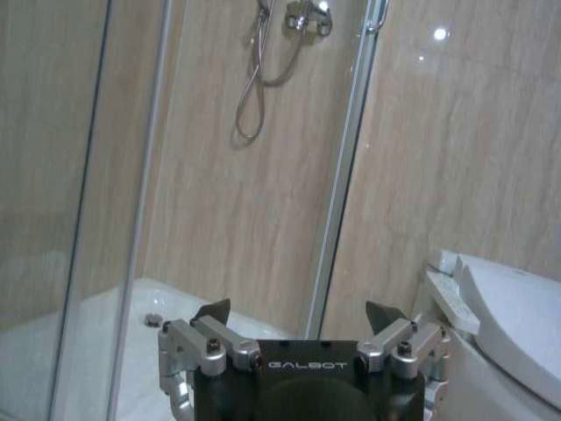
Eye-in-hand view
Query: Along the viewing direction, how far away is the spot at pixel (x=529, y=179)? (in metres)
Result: 1.24 metres.
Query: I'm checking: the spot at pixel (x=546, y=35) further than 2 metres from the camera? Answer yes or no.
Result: No.
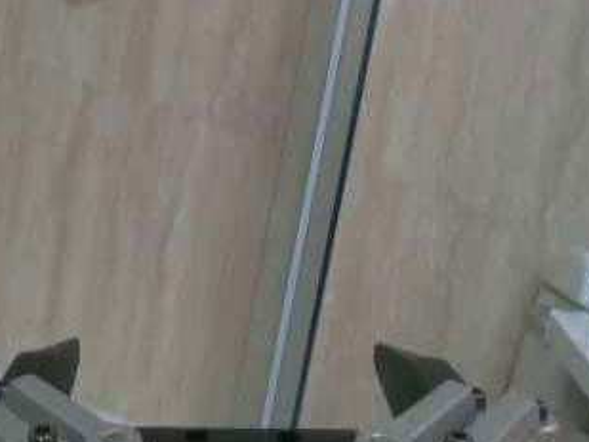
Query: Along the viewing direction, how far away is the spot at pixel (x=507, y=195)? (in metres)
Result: 1.23 metres.
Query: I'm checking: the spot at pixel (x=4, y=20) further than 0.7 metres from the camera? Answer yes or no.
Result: Yes.
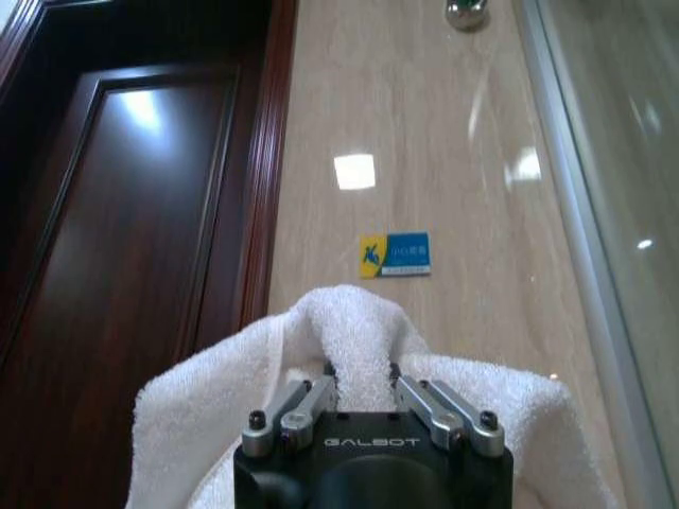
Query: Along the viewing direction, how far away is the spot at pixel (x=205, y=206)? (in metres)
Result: 0.87 metres.
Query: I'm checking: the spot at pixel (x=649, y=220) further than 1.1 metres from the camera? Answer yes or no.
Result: No.
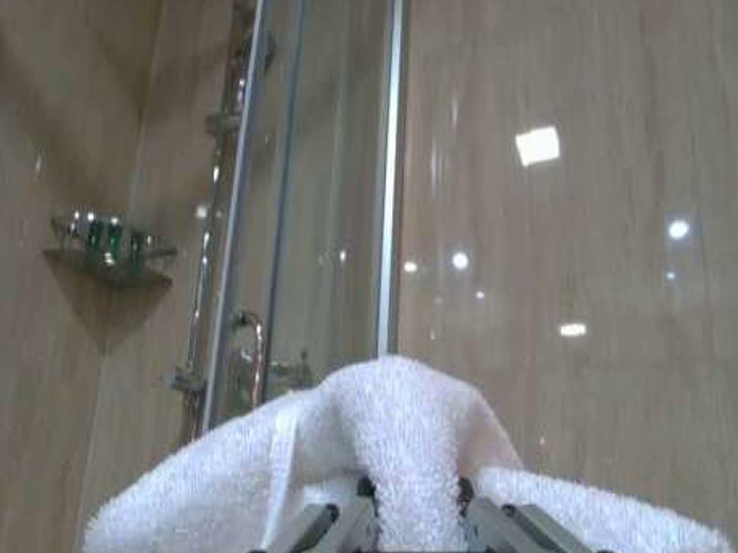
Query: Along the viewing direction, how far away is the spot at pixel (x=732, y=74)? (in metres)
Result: 1.04 metres.
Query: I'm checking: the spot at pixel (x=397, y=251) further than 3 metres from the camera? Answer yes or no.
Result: No.
